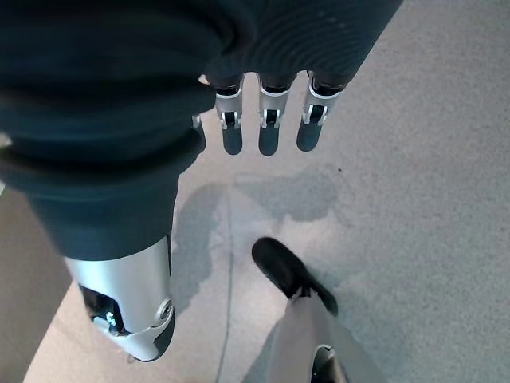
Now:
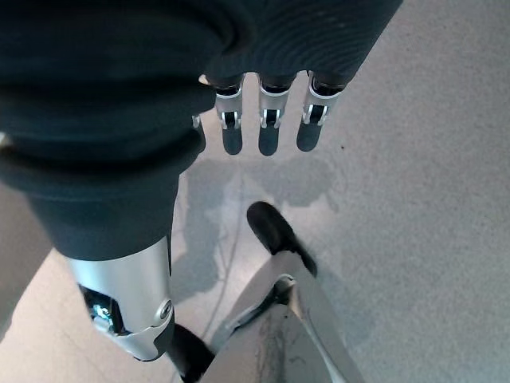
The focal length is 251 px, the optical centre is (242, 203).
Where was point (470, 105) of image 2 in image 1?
[462, 109]
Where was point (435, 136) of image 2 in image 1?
[432, 146]
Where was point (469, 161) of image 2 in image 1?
[473, 166]
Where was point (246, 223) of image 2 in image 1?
[252, 262]
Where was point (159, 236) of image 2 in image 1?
on the gripper
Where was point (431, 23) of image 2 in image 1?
[405, 36]
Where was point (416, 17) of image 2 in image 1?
[389, 33]
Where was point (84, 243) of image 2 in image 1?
on the gripper
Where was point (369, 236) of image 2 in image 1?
[385, 259]
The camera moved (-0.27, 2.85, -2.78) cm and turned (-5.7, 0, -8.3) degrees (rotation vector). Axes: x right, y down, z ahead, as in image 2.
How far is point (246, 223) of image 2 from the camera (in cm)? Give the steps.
In image 1: (252, 262)
Lens distortion: small
Without the rotation = (252, 262) rotated by (5.7, 0, 8.3) degrees = (245, 237)
Disparity in y = 237 - 223 = 14 px
Pixels from centre = 237 - 203 = 34 px
Depth = (focal length * move down - pixels from centre * move ahead) / disparity = (251 * 2.85 - 34 * (-2.78)) / 14 = (715.35 - (-94.52)) / 14 = 809.87 / 14 = 57.8 cm
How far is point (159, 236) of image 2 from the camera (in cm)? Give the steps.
In image 1: it moves with the camera, so can't triangulate
Depth by eye ≈ 9.7 cm
